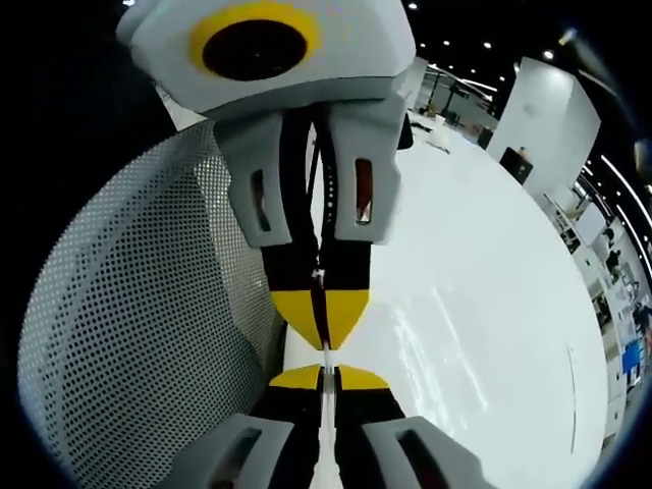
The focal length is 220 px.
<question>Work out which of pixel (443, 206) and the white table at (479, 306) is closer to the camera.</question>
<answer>the white table at (479, 306)</answer>
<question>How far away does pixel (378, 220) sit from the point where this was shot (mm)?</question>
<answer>about 85 millimeters</answer>
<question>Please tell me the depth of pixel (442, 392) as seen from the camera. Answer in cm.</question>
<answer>about 17 centimeters</answer>
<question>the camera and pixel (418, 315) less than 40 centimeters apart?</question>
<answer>yes</answer>
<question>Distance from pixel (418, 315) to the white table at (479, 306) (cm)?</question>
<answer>about 11 centimeters</answer>
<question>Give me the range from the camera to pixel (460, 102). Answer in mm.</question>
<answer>about 3299 millimeters</answer>
